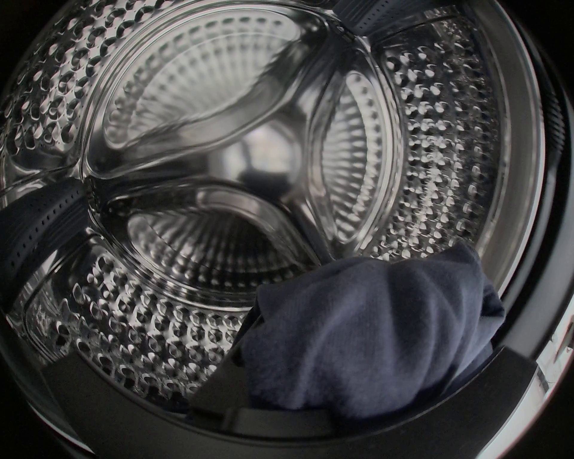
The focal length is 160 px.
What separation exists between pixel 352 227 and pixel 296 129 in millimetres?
204

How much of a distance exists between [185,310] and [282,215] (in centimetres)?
21.5

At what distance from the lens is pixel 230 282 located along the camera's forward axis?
0.806 feet

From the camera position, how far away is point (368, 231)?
288 mm

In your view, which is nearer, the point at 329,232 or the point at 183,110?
the point at 183,110

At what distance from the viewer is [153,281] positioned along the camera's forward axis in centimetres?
18.8

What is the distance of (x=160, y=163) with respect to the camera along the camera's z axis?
0.133 meters

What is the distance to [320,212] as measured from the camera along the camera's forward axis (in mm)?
217

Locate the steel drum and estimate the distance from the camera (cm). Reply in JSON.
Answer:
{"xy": [240, 155], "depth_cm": 15.0}

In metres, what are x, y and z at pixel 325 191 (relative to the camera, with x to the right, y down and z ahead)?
(0.053, -0.051, 0.204)

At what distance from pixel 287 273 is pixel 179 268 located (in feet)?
0.600

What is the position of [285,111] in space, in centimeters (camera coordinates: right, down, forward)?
(-0.1, -12.6, 14.0)

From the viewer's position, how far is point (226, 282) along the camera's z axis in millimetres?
244

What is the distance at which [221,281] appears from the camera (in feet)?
0.793

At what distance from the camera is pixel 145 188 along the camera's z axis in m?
0.141

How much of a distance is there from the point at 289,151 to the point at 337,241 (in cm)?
18.1

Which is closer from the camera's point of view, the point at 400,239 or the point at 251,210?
the point at 251,210

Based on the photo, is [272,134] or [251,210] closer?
[272,134]
